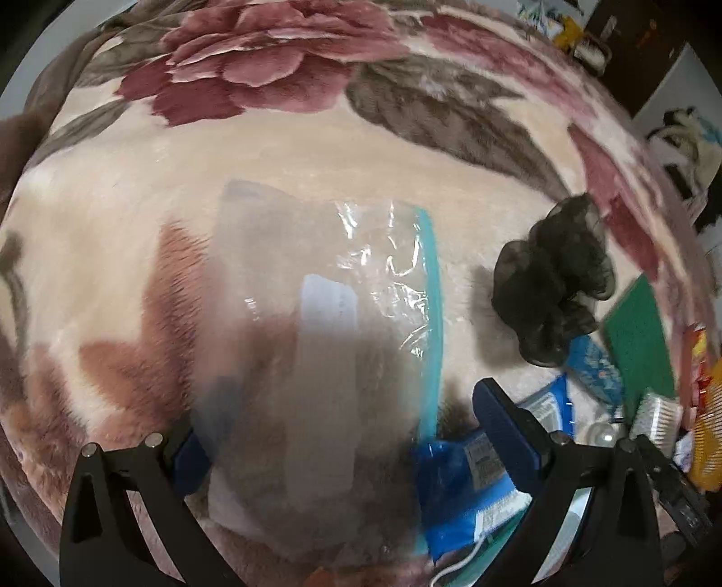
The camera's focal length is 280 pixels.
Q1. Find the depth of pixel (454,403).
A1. 13.7 cm, roughly.

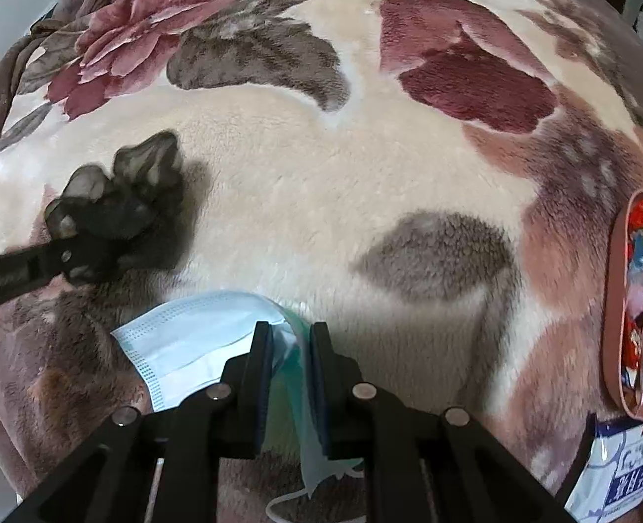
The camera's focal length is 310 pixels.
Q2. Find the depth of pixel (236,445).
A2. 6.0 cm, roughly.

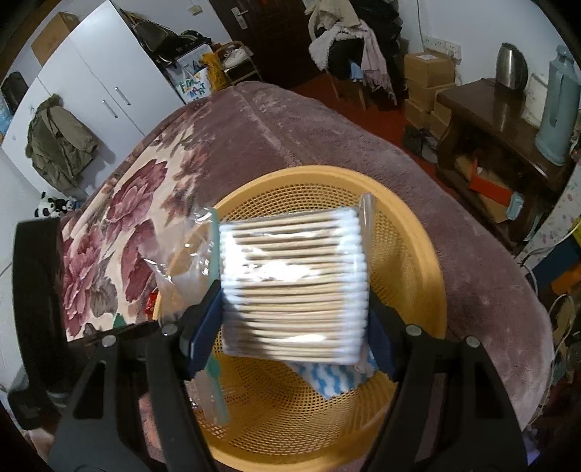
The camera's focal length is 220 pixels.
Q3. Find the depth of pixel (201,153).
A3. 58.4 cm, roughly.

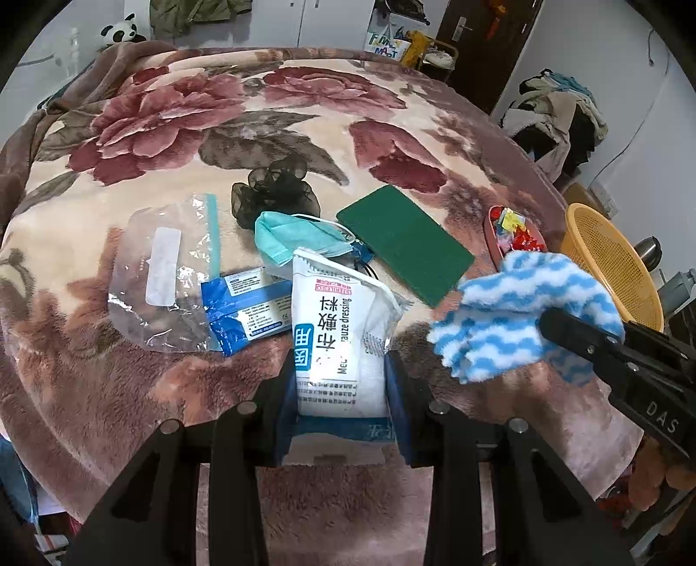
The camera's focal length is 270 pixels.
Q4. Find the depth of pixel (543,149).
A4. 112.6 cm, roughly.

